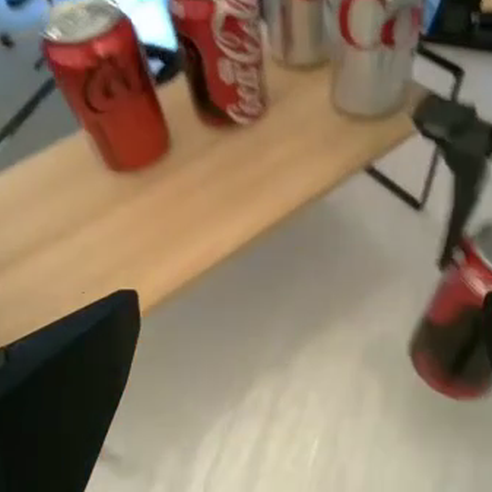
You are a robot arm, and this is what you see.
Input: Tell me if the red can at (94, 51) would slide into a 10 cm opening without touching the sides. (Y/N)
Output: Y
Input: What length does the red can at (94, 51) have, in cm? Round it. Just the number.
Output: 12
